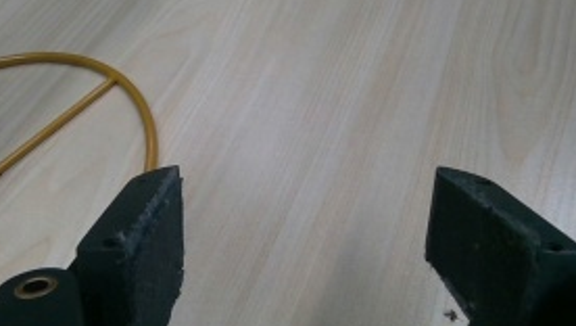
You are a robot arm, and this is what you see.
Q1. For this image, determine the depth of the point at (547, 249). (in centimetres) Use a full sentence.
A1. The point at (547, 249) is at a depth of 7.1 centimetres.

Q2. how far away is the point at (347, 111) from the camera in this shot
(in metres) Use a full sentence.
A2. Looking through the camera, the point at (347, 111) is about 0.207 metres away.

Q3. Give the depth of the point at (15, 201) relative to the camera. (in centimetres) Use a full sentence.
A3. The z-distance from the camera to the point at (15, 201) is 19.0 centimetres.

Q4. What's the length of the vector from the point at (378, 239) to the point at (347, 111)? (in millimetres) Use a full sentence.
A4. The point at (347, 111) lies at a distance from the point at (378, 239) of about 63 millimetres.

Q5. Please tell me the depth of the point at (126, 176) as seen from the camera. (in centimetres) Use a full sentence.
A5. Looking through the camera, the point at (126, 176) is about 19.4 centimetres away.

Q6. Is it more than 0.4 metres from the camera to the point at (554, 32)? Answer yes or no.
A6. no

